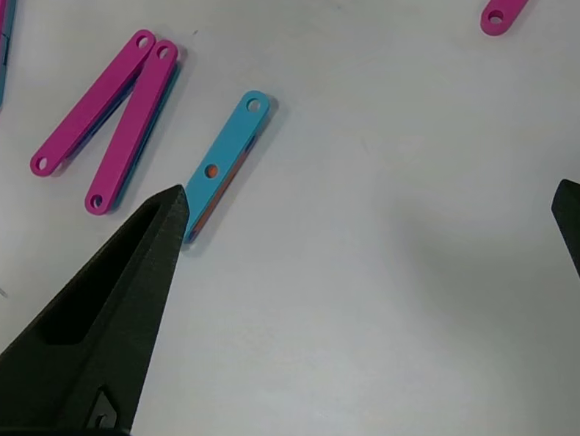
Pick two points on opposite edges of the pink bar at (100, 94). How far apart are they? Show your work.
Actual size ≈ 12.9 cm
Edge pixels: (35, 174), (151, 33)
Apparent size = √((151 - 35)² + (174 - 33)²) = 183 px
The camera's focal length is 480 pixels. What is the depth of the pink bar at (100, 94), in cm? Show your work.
Depth = focal length · actual size / apparent size = 480 · 12.9 / 183 = 33.8 cm
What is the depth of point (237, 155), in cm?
30.1
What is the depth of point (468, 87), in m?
0.29
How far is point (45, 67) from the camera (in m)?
0.36
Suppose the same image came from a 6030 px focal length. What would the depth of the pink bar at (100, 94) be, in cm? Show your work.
Depth = focal length · actual size / apparent size = 6030 · 12.9 / 183 = 425.1 cm
